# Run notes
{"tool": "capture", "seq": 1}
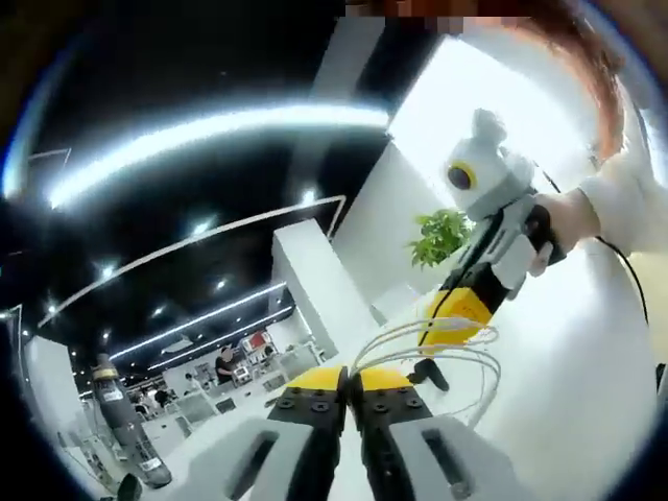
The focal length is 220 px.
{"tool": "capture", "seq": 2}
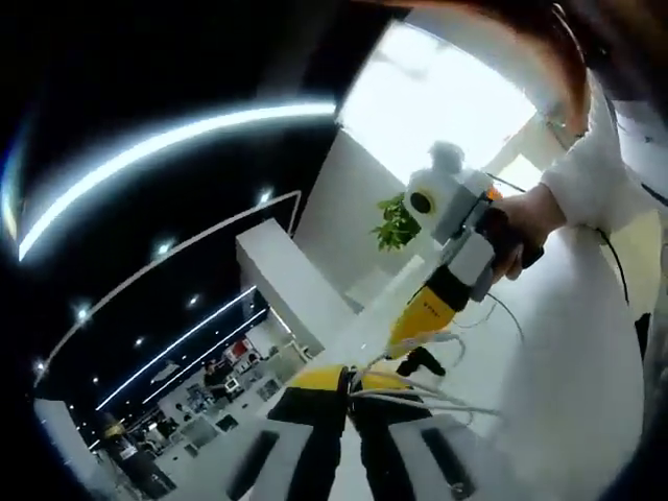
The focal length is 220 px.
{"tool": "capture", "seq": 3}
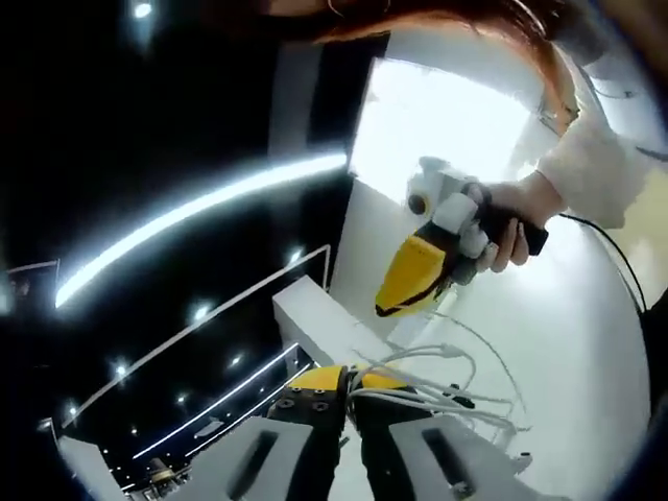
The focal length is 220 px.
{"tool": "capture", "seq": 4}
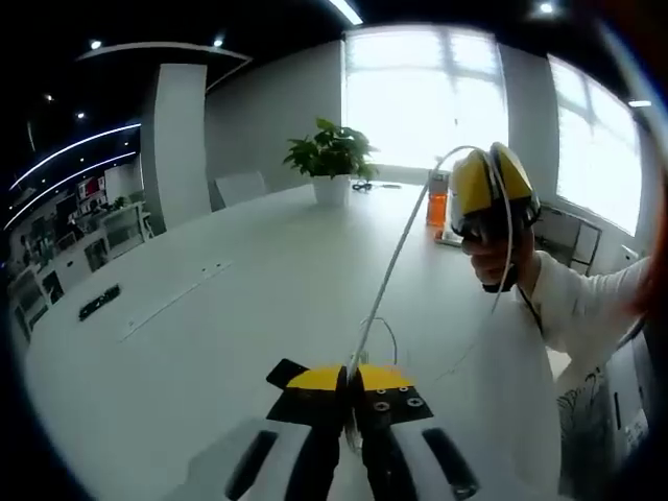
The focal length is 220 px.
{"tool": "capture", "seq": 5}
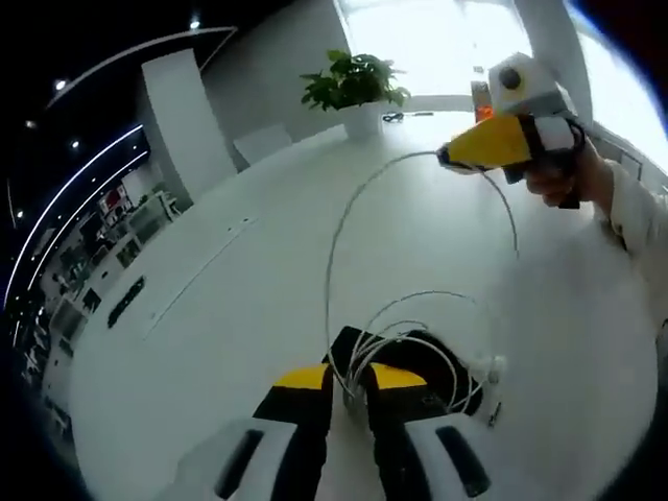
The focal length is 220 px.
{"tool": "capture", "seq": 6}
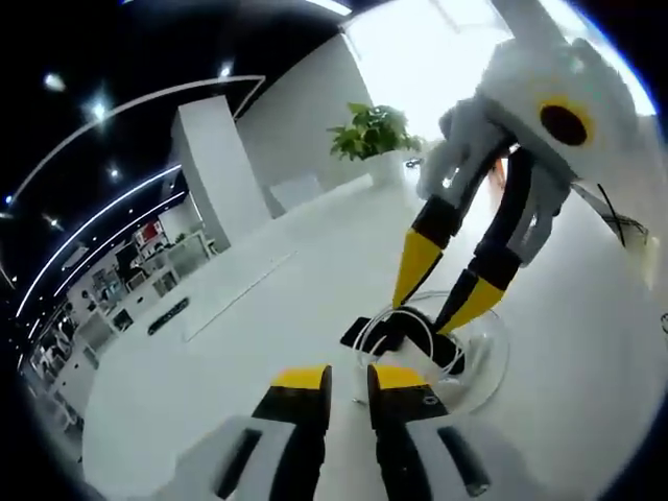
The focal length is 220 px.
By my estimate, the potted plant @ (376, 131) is 0.65 meters from the camera.
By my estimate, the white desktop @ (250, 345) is 0.22 meters from the camera.
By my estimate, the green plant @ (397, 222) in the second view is 0.91 meters from the camera.
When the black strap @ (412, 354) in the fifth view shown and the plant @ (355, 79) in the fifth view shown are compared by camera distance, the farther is the plant.
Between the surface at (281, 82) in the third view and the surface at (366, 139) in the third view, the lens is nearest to the surface at (281, 82) in the third view.
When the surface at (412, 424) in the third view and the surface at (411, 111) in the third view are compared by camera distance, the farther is the surface at (411, 111) in the third view.
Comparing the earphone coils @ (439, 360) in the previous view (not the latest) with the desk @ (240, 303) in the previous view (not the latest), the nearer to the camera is the earphone coils.
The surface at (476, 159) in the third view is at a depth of 1.70 meters.
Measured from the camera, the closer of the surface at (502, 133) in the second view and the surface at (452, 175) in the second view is the surface at (452, 175) in the second view.
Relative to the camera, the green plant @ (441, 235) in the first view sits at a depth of 0.85 meters.
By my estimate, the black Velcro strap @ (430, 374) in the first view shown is 0.21 meters from the camera.
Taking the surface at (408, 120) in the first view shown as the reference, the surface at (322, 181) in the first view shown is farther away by 0.60 meters.
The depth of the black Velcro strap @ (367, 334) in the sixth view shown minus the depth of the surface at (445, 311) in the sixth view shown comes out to 0.05 meters.
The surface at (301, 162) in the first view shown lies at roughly 2.37 meters from the camera.
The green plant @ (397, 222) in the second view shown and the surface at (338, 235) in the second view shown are 2.50 meters apart.
